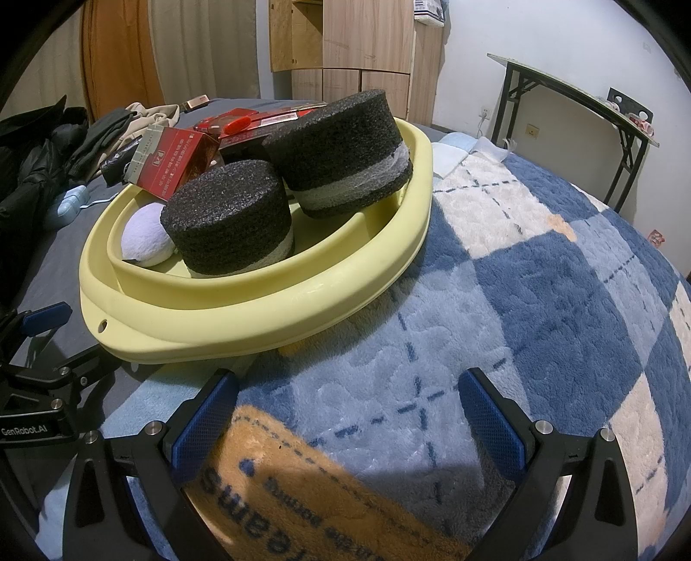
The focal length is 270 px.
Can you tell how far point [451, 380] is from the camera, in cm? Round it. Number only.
11
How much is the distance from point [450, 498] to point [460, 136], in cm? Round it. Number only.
34
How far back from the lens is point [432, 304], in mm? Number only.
135
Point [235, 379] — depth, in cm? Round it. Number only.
11
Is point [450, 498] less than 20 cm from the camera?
Yes
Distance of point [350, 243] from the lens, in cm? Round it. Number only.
11
